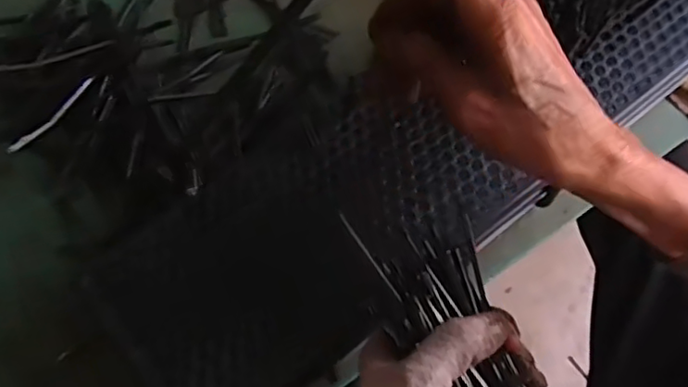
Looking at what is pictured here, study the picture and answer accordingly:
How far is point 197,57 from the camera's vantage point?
1.758 feet

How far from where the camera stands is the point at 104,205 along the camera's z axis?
474 mm

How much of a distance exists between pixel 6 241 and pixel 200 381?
0.717ft

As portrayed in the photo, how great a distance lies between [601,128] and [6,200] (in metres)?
0.440

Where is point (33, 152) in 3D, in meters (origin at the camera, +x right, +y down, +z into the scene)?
(-0.244, -0.031, 0.511)

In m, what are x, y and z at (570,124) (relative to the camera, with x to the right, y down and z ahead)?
(0.106, -0.032, 0.278)

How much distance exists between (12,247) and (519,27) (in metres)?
0.410

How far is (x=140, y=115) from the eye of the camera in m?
0.501

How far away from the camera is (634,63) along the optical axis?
43.2 cm

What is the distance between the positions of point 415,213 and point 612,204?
13.9cm

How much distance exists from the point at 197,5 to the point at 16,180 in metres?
0.207

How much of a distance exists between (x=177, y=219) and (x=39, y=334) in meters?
0.138

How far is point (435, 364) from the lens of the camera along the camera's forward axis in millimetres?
306

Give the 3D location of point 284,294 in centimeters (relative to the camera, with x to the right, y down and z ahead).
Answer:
(-4.4, 7.9, 47.5)

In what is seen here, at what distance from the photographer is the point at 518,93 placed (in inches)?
10.84

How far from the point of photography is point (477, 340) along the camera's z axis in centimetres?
31.1

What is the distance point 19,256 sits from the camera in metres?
0.483

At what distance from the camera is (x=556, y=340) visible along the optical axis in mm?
1008
